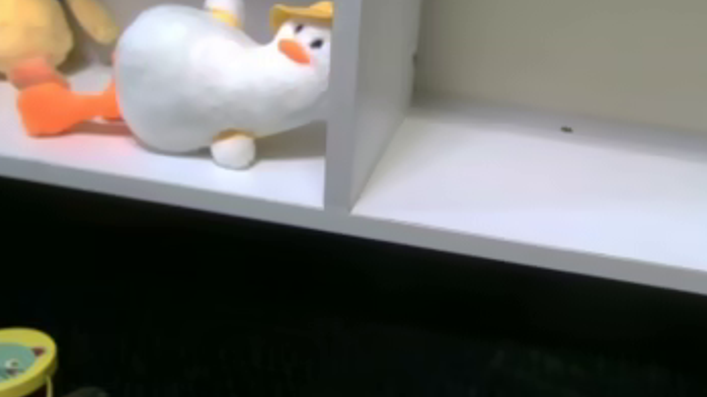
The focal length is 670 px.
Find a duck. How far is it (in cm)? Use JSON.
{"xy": [211, 88], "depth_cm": 33.0}
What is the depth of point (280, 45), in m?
0.333
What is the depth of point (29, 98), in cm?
35.1
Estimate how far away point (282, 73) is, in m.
0.329
